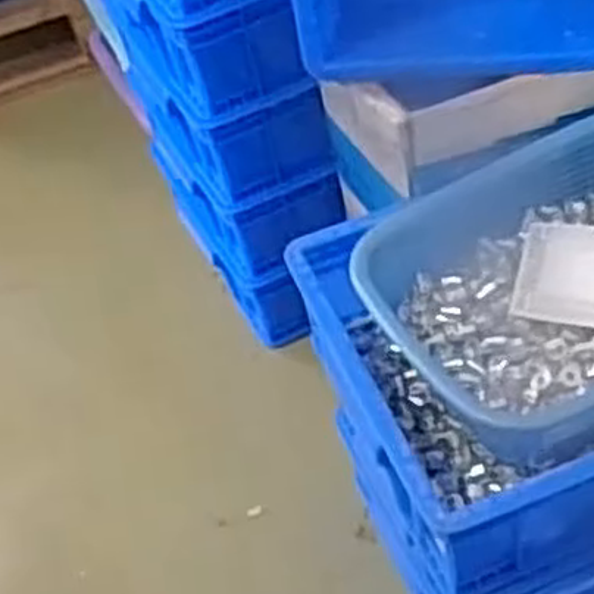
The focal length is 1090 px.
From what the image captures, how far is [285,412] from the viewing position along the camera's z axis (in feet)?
3.872

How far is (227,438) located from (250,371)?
0.091 m

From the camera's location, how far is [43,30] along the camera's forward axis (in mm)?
1671

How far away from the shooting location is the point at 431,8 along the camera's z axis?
3.184 feet

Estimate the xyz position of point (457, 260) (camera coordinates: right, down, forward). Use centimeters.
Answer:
(13.4, -3.0, 90.1)

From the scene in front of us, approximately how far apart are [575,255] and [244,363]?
1.631ft

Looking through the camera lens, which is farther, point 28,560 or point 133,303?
point 133,303

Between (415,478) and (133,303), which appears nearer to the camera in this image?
(415,478)

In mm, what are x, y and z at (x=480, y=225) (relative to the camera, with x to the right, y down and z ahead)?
(154, -60, 907)

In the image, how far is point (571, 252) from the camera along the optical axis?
2.814ft

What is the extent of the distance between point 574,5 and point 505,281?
0.265 meters

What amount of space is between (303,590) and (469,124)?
17.93 inches

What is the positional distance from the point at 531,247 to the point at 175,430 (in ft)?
1.650

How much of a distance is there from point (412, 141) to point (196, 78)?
0.782 feet

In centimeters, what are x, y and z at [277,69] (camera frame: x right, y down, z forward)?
(-1.6, -20.8, 102.4)

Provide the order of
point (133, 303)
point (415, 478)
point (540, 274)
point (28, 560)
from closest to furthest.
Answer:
point (415, 478) → point (540, 274) → point (28, 560) → point (133, 303)

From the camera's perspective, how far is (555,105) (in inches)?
35.02

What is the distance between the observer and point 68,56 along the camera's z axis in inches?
67.07

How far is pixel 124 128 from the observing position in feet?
5.091

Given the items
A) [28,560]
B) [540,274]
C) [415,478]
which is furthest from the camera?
[28,560]

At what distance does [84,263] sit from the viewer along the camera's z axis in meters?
1.377

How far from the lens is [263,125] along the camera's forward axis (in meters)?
1.062
